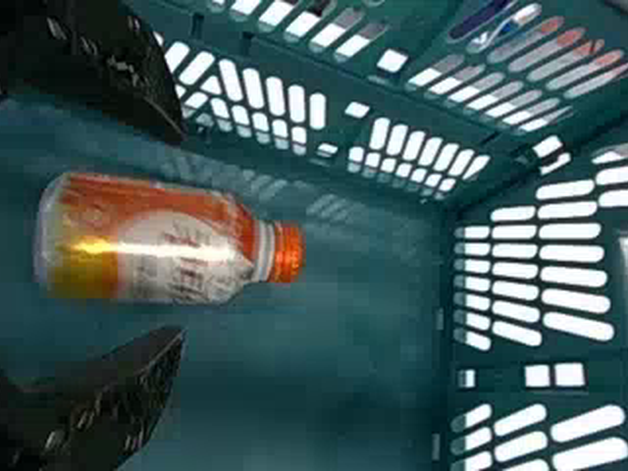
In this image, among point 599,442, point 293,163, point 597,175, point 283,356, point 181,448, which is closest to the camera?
point 599,442

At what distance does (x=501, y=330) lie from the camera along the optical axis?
27.1 centimetres

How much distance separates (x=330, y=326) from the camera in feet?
1.02

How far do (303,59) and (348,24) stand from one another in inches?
1.30

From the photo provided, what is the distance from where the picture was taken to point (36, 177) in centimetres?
27.9

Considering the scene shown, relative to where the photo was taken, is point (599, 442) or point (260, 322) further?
point (260, 322)

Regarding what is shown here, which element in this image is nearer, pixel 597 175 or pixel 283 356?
pixel 597 175

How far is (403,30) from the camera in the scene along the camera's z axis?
20.4cm

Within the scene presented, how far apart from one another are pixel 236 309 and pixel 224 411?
0.07 meters

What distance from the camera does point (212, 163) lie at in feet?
1.04

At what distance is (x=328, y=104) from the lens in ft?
0.85

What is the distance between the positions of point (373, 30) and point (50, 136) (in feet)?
0.72

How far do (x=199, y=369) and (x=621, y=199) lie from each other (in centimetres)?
26.5

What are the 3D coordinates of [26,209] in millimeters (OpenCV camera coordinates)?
(-176, -16, 272)

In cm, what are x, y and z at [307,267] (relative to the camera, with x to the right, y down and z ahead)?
(-0.4, 2.4, 31.7)

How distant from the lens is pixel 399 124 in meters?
0.27

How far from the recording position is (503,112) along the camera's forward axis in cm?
24.2
